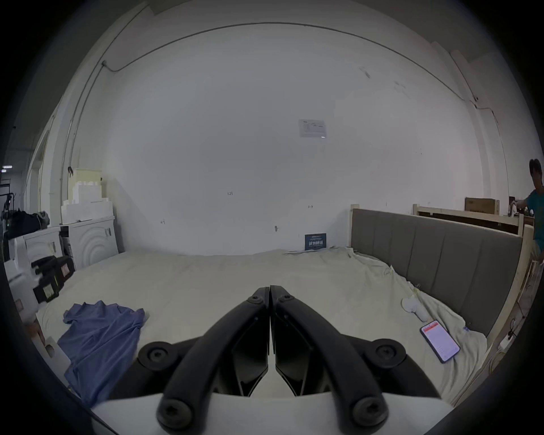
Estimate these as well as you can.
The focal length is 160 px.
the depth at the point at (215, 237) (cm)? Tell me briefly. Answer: From the viewpoint of this photo, the point at (215, 237) is 121.3 centimeters away.
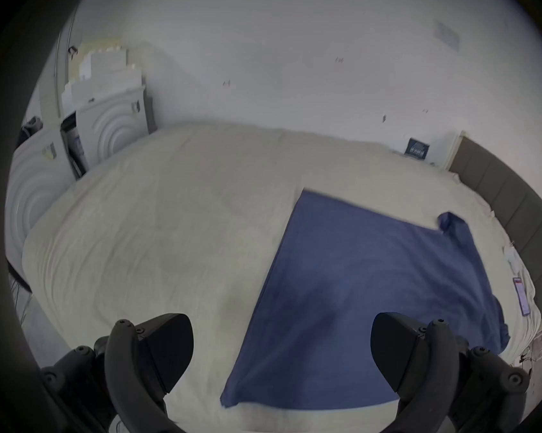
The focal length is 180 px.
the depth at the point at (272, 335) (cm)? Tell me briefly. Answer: From the viewpoint of this photo, the point at (272, 335) is 20.6 centimeters away.
